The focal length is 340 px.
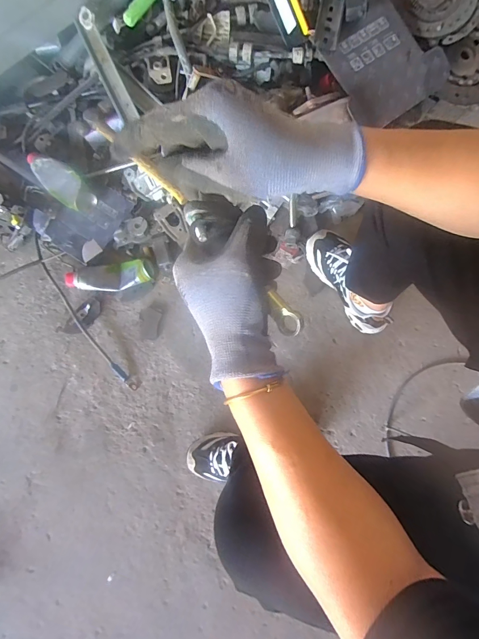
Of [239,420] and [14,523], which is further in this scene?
[14,523]

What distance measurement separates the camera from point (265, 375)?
9.43 inches

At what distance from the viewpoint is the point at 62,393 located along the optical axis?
31.60 inches

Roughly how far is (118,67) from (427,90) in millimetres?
700

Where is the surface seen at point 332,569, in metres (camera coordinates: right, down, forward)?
(0.060, 0.161, 0.218)

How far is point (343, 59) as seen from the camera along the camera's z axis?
71.5 centimetres

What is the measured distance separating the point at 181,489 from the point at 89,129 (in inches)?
33.70

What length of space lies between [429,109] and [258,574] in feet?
3.345

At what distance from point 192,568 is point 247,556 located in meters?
0.537

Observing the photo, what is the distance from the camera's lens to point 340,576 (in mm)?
216

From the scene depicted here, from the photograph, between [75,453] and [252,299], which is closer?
[252,299]

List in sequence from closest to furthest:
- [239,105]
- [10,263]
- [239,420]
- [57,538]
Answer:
[239,105]
[239,420]
[57,538]
[10,263]

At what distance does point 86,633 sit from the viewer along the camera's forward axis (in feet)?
2.369

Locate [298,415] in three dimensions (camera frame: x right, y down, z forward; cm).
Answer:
(4.4, 7.2, 25.3)

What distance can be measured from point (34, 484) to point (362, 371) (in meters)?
0.788

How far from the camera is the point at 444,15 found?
0.766m

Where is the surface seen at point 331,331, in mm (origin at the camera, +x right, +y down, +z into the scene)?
(221, 29, 813)

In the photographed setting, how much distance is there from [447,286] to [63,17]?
3.316 ft

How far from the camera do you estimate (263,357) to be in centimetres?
24.3

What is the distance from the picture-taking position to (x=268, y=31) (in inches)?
31.53

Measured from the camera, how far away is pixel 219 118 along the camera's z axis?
0.214 m

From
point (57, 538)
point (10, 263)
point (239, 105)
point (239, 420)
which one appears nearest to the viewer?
point (239, 105)

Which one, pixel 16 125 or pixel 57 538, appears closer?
pixel 57 538
